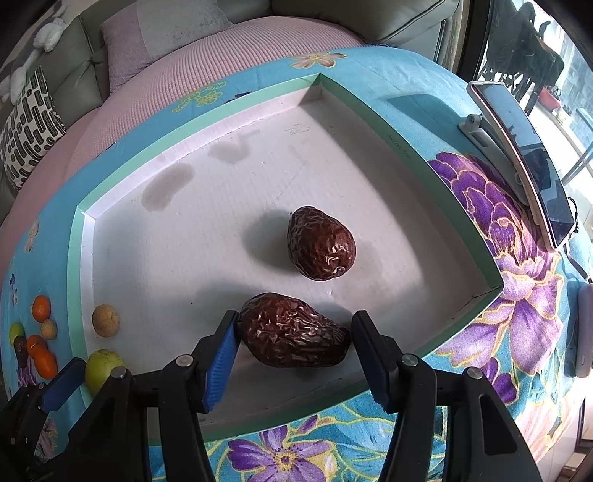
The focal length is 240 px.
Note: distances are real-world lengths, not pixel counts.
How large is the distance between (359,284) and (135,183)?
8.97 inches

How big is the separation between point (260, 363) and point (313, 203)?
10.8 cm

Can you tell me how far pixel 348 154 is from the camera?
171 mm

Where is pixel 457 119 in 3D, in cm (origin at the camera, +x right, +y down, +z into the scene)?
(17.4, -13.6, 18.5)

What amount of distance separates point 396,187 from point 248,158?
11.9 cm

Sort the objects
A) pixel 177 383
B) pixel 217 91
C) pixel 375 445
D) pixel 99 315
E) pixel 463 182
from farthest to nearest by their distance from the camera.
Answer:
pixel 217 91 > pixel 463 182 > pixel 99 315 > pixel 375 445 > pixel 177 383

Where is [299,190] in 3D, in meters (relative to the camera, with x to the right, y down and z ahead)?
(0.002, -0.036, 0.163)

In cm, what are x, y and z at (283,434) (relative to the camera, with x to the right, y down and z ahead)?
(-0.7, 11.1, 10.1)

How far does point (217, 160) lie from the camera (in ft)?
0.621

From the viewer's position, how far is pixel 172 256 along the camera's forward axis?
6.15 inches

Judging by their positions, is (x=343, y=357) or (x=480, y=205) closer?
(x=343, y=357)

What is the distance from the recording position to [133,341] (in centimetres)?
13.3

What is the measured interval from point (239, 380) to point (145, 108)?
0.445 m

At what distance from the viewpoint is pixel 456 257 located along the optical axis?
4.96 inches

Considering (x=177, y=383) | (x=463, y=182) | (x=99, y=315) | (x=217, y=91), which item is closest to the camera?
(x=177, y=383)

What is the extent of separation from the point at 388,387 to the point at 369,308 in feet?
0.207

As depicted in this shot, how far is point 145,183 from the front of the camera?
196mm

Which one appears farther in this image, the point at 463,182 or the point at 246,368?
the point at 463,182

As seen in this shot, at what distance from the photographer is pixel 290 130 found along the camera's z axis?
0.192 m

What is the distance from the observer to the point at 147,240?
0.546 feet

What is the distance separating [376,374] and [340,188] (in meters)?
0.121

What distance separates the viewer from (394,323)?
11.9 cm
